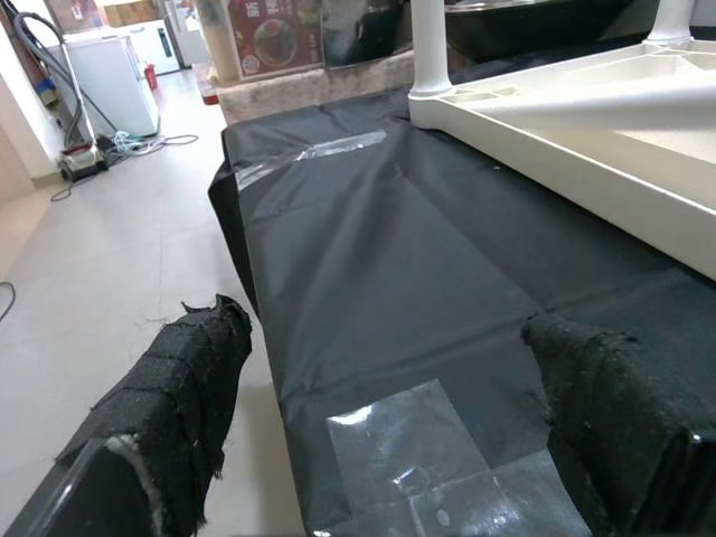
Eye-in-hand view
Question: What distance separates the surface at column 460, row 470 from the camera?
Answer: About 177 millimetres

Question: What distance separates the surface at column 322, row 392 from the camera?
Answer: About 220 millimetres

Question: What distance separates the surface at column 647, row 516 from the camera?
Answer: About 65 millimetres

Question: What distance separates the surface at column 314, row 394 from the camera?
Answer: About 219 millimetres

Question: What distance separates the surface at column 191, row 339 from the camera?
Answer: About 81 millimetres

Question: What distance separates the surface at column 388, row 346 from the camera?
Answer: About 239 millimetres

